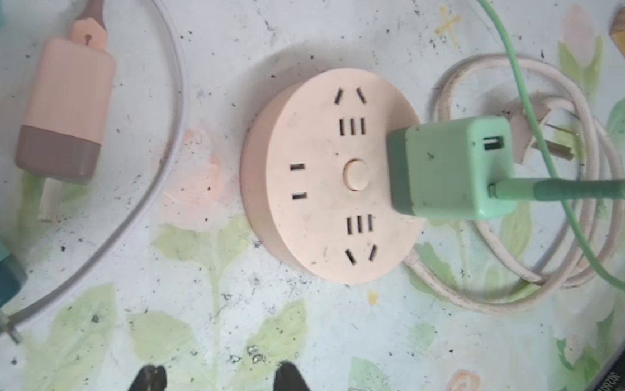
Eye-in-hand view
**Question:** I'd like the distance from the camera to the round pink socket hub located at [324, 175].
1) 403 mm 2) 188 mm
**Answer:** 2

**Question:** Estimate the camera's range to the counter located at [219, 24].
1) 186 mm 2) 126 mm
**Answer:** 1

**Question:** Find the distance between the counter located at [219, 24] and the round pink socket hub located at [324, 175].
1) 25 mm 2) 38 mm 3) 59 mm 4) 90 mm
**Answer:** 4

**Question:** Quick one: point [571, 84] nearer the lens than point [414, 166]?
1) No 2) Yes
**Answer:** 1

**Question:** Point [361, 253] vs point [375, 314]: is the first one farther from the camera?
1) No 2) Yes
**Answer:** 1

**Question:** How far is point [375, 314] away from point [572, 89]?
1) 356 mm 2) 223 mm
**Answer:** 2

